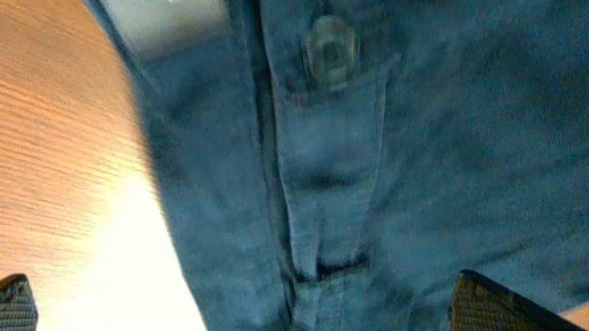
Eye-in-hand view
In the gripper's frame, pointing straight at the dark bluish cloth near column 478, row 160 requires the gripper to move down.
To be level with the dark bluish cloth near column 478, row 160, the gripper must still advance 4 inches.
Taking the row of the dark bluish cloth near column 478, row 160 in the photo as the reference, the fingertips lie below it.
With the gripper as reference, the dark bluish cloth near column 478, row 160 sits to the right.
